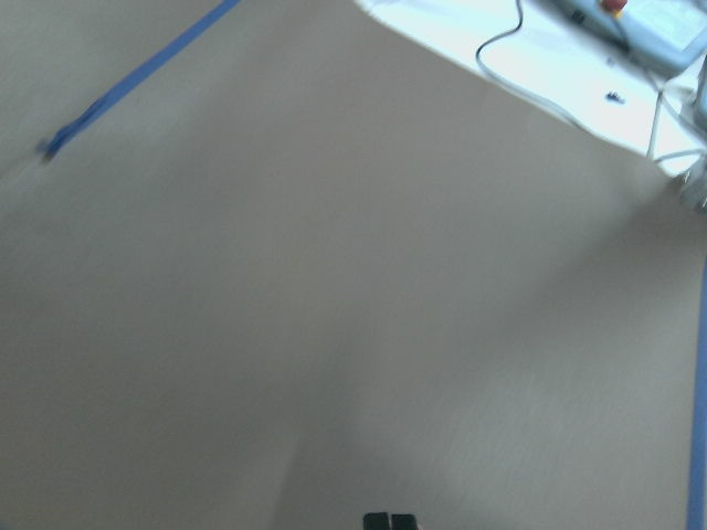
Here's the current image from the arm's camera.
I want to know how far the spot at (357, 435) is from the camera.
9.6 inches
What's the 3D distance the spot at (463, 457) to the spot at (145, 352)?
6.3 inches
Need depth of the spot at (95, 393) from the camera.
8.9 inches
Quick one: depth of the spot at (463, 457)?
9.9 inches
distance camera the spot at (145, 352)
9.5 inches
Check if the spot at (642, 264) is closer to camera than the spot at (259, 322).
No
Let me know the depth of the spot at (22, 158).
10.9 inches
If you stretched a string from the spot at (95, 393) straight to the spot at (22, 158), how long would it be?
5.6 inches
